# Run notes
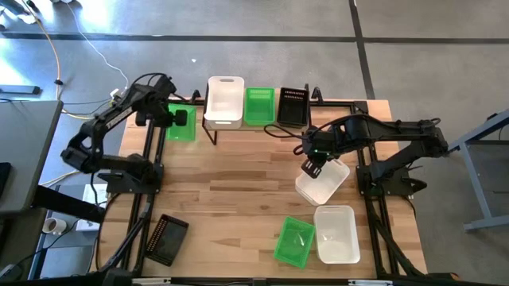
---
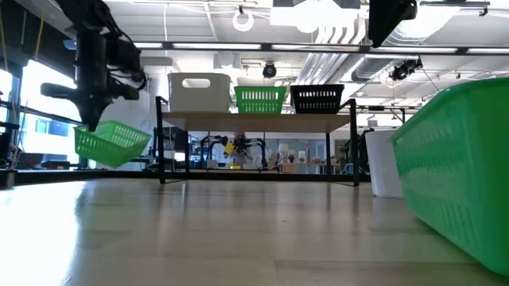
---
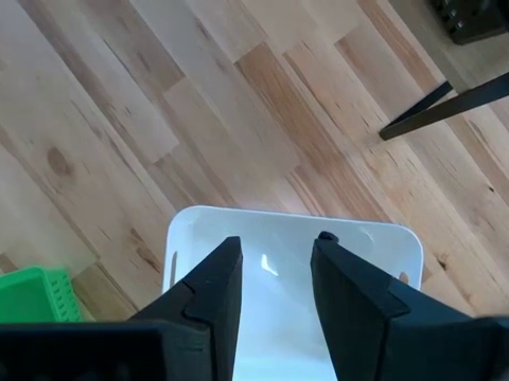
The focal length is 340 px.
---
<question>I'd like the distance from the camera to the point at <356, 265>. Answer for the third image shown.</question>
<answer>8 centimetres</answer>
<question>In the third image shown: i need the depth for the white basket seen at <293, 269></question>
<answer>34 centimetres</answer>
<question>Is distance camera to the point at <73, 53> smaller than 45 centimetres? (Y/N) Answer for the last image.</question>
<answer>Y</answer>
